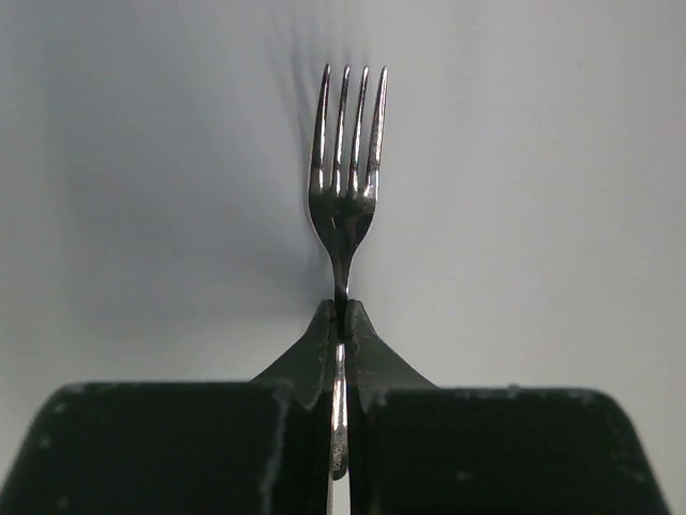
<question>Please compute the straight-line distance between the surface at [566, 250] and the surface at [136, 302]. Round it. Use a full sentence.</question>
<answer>Going straight from the surface at [566, 250] to the surface at [136, 302] covers 6 in.</answer>
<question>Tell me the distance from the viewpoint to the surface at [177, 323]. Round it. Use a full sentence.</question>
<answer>From the viewpoint of this photo, the surface at [177, 323] is 6 in away.</answer>
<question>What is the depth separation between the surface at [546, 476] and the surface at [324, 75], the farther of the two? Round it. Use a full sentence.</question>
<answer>Along the depth axis, the surface at [324, 75] lies beyond the surface at [546, 476] by 4 in.</answer>
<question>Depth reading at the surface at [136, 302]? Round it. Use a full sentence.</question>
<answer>The image puts the surface at [136, 302] at a depth of 6 in.</answer>
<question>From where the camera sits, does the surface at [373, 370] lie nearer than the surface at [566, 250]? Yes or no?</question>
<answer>Yes.</answer>
